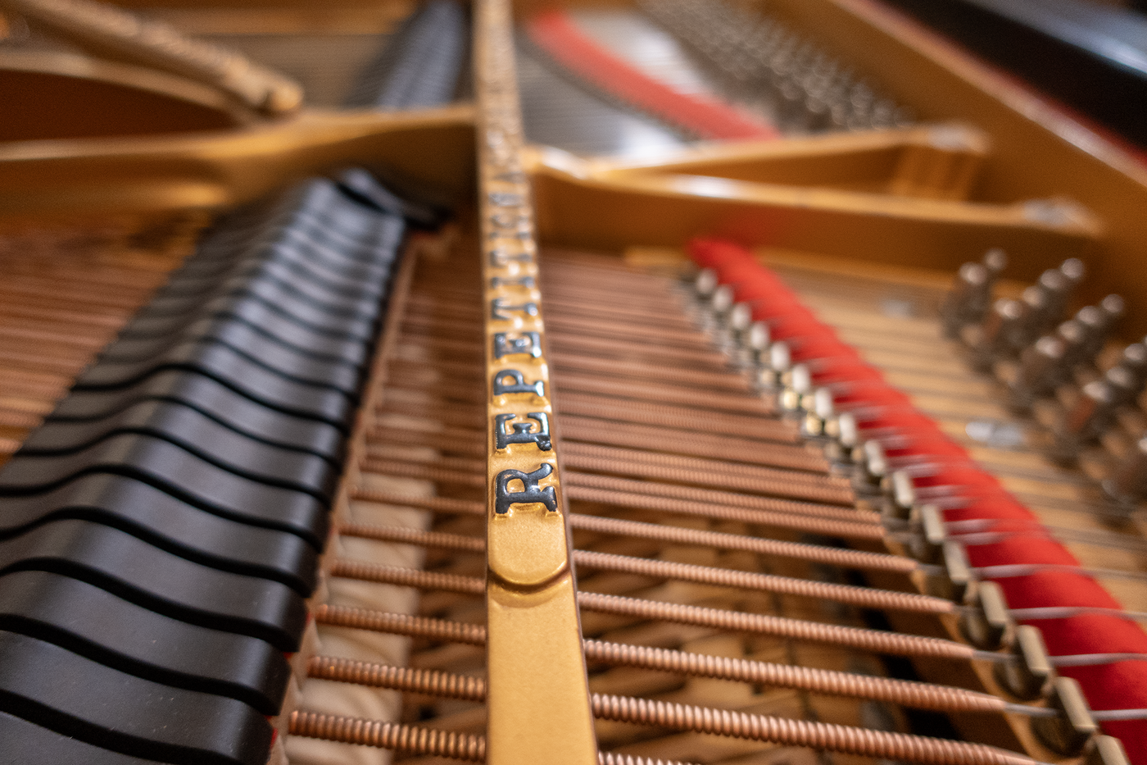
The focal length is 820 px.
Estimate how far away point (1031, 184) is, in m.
0.393
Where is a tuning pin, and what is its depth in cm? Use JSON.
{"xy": [1084, 421], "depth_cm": 29.1}
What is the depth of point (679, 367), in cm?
33.4
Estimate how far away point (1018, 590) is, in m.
0.244
